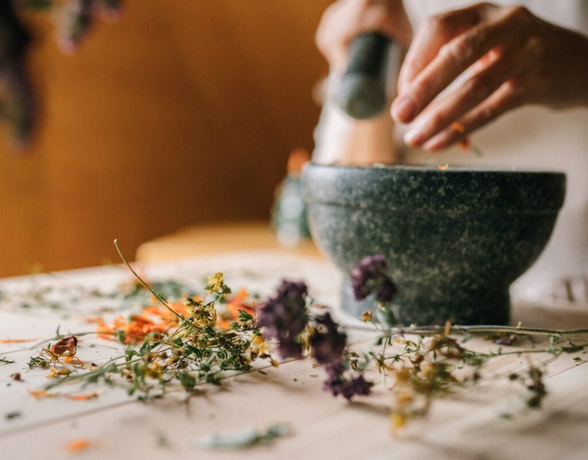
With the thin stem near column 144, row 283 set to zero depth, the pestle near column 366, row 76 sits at 17.8 cm.
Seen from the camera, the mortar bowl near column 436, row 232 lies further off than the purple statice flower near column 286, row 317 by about 10.4 cm.
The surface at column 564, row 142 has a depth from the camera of 69.9 cm.
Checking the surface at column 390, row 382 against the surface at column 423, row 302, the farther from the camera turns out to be the surface at column 423, row 302.
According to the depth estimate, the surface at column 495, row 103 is 54.1 cm from the camera.
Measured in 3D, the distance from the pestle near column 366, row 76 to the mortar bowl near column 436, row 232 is 16.3 cm.
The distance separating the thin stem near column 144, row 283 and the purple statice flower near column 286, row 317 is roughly 8.3 cm.
